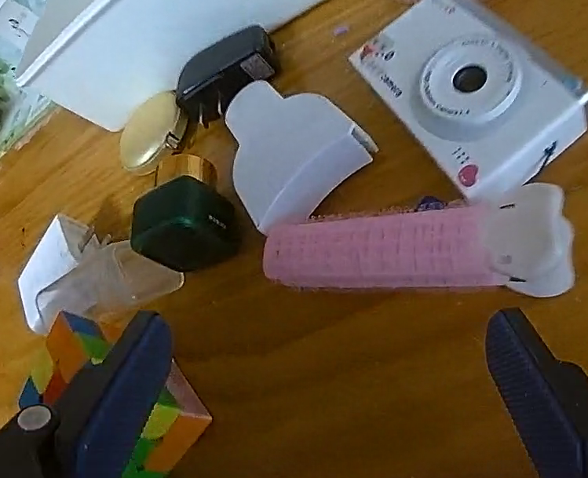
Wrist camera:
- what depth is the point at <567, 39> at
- Around 160 mm.
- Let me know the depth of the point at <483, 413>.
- Around 137 mm.
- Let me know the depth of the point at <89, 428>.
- Around 77 mm.
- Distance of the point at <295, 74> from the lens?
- Around 241 mm.
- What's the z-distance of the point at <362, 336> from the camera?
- Around 170 mm.
